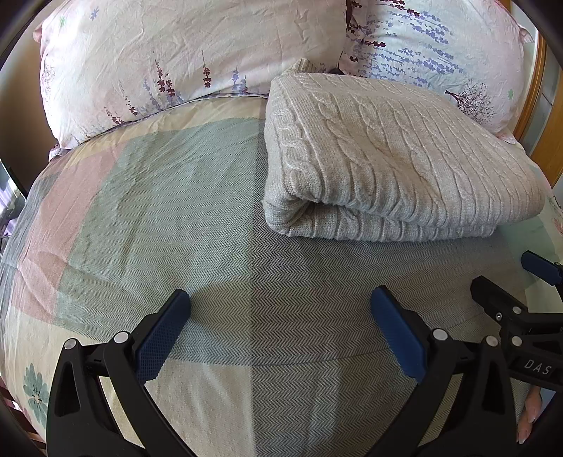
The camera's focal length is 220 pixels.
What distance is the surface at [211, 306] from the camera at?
roughly 10.4 cm
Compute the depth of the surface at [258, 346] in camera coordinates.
roughly 9.2 cm
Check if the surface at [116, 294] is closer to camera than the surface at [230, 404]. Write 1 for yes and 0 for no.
0
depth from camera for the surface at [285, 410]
roughly 7.3 cm
